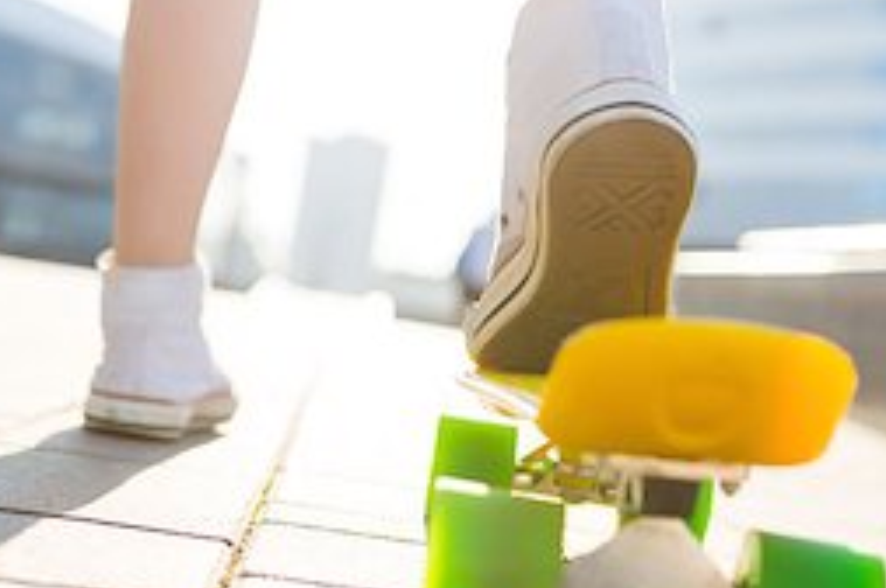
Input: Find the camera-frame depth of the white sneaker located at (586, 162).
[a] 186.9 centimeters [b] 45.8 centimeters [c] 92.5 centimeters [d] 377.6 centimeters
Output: c
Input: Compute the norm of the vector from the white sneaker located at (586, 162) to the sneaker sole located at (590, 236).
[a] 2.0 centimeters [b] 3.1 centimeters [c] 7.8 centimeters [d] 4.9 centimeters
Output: b
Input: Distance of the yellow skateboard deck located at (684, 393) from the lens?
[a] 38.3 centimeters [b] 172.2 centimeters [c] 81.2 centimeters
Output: c
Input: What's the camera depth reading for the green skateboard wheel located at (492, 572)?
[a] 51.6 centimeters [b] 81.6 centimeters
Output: b
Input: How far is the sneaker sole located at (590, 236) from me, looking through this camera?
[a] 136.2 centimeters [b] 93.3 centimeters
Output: b
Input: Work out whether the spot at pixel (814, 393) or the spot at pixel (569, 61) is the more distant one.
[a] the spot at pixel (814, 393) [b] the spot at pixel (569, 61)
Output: b
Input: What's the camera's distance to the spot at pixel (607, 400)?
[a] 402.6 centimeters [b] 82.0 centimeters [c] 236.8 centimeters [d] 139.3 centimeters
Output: b
